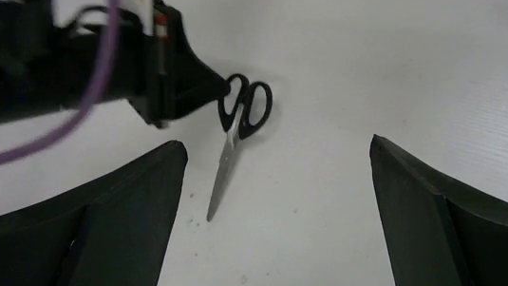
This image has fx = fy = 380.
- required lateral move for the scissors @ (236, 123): left
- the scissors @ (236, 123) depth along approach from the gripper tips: 0.159 m
